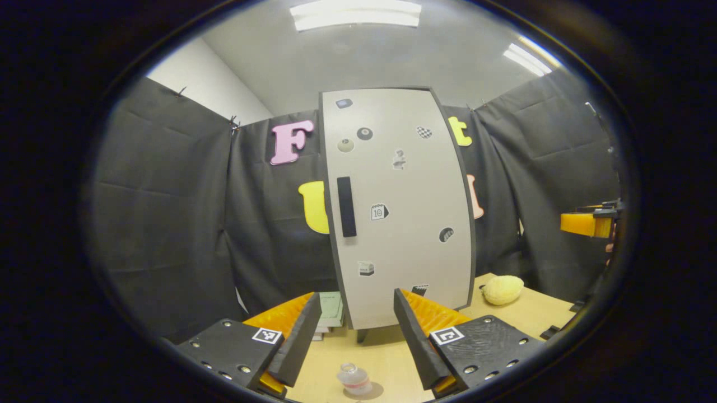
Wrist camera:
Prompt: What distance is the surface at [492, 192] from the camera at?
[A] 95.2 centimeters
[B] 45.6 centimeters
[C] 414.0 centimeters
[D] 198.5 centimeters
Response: [A] 95.2 centimeters

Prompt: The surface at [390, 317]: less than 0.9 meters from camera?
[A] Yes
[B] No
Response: [A] Yes

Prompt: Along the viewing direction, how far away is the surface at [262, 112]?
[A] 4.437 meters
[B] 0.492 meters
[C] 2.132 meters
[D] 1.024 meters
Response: [C] 2.132 meters

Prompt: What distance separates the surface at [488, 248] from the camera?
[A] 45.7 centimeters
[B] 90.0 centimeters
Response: [B] 90.0 centimeters

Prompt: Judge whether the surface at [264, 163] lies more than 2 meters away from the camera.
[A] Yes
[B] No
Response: [B] No

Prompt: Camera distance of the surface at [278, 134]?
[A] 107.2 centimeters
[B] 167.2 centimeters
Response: [A] 107.2 centimeters

